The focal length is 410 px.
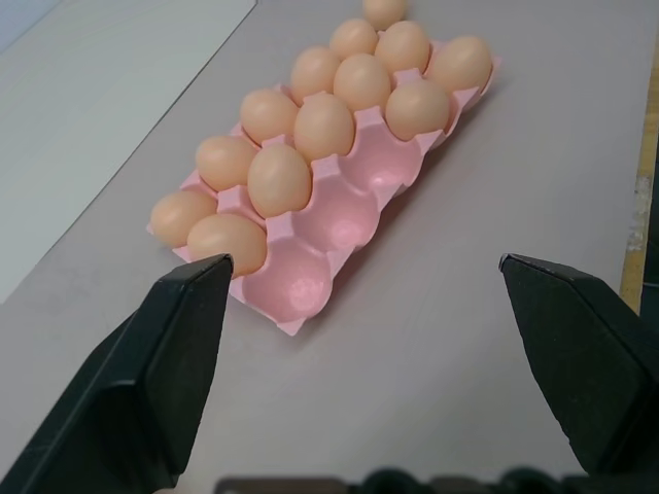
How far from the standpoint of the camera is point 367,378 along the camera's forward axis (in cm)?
20.4

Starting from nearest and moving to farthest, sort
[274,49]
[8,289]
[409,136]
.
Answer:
[409,136] < [8,289] < [274,49]

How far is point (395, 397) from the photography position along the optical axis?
19.5cm

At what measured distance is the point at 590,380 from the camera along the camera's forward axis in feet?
0.230

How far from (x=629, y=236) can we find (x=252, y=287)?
20.5 centimetres

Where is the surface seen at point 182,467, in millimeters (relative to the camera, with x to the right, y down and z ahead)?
(-26, 39, 71)

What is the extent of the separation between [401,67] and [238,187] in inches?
5.55

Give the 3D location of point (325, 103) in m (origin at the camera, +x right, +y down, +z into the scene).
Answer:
(-0.003, -0.092, 0.253)

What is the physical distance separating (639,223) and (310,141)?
19.0 cm

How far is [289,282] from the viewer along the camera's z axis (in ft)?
0.770

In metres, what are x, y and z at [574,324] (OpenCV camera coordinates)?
(0.045, 0.014, 0.075)

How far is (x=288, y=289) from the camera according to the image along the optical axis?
234mm

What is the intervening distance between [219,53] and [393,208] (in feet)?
0.910

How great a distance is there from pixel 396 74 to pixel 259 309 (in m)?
0.182

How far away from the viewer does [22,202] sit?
0.366 meters

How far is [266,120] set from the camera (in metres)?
0.274

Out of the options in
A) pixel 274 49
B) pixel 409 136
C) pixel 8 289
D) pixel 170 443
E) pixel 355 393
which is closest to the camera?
pixel 170 443

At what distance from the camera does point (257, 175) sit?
237 mm

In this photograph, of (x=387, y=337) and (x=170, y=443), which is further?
(x=387, y=337)

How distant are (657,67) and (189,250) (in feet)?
1.061

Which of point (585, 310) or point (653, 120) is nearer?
point (585, 310)

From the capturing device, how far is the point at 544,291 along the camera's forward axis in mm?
84
